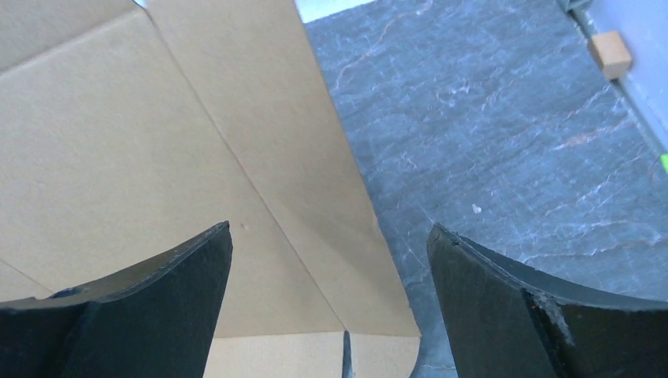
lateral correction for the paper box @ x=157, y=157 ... 9.3 centimetres left
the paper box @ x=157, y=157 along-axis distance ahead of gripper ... 4.8 centimetres
